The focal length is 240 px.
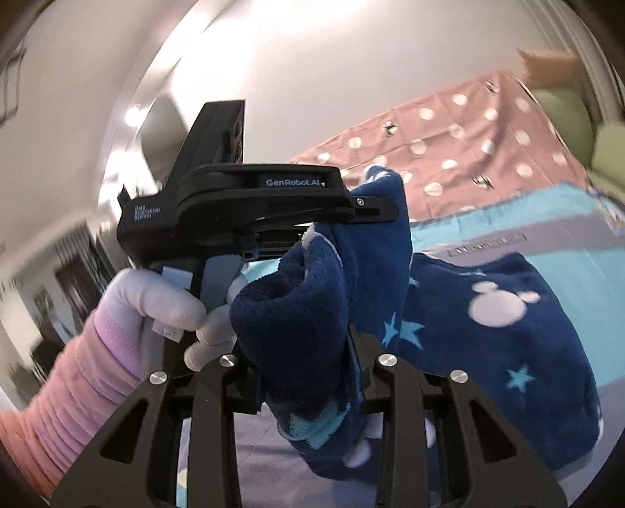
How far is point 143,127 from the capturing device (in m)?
2.161

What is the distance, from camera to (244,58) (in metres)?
1.225

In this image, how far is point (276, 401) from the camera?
0.293ft

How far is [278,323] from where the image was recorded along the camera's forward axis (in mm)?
77

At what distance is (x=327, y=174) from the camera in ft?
0.352

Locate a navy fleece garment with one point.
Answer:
(488, 351)

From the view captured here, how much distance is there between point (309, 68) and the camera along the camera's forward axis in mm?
1119

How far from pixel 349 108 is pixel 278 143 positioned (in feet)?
1.728

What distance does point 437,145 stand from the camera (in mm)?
872

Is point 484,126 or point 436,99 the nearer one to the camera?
point 484,126

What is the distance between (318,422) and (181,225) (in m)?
0.112

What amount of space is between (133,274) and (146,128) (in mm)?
3181

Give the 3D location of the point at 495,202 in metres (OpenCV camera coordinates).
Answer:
(0.597, -0.167, 0.588)

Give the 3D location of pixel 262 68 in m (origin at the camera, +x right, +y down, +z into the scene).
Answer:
(-0.309, -1.236, 1.227)

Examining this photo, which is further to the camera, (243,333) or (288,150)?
(288,150)

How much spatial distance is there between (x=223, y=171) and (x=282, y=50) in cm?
162.3

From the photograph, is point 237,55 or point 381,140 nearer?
point 381,140

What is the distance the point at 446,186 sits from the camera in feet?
2.435
